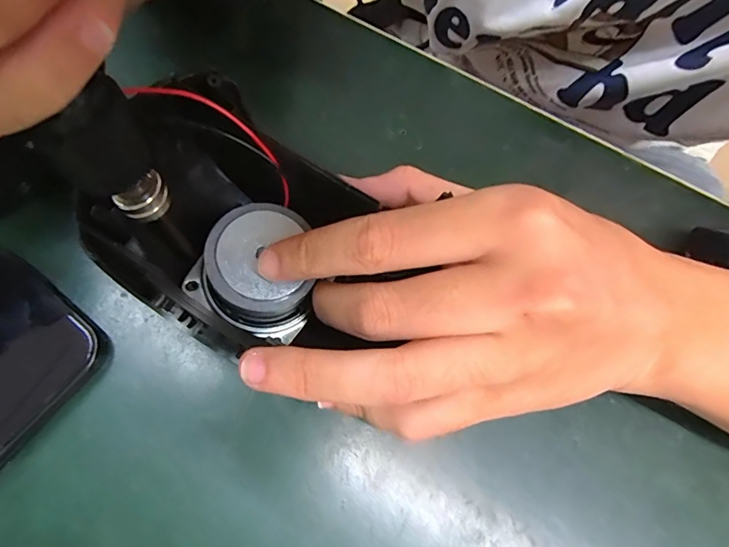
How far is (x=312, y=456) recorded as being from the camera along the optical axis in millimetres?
198

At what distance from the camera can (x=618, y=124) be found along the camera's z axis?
306 millimetres

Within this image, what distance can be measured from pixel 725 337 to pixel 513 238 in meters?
0.100

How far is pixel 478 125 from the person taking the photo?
26.5 centimetres

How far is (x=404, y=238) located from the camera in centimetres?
13.9

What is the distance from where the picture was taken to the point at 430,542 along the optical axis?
0.627 feet

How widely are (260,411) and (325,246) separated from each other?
0.317 feet

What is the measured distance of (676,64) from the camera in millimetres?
242

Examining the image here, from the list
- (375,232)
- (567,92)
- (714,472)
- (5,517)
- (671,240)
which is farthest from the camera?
(567,92)

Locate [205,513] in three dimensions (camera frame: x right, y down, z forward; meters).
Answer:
(-0.068, 0.102, 0.185)

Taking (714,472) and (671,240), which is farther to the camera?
(671,240)

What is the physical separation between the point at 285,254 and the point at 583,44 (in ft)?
0.780

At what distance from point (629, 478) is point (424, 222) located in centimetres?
16.4

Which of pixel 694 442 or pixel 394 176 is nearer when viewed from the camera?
pixel 394 176

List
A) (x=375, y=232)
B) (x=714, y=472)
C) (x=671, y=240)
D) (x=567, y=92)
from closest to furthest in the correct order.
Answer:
(x=375, y=232) < (x=714, y=472) < (x=671, y=240) < (x=567, y=92)

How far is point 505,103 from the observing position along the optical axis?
0.883 ft

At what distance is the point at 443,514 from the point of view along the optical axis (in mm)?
195

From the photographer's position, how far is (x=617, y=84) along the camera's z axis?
26.7 cm

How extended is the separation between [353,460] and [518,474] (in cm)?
7.3

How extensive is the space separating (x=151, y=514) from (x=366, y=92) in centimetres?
23.7

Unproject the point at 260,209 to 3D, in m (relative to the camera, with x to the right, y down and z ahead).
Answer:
(-0.041, -0.024, 0.175)

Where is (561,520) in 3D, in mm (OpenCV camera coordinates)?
(84, 106, 202)
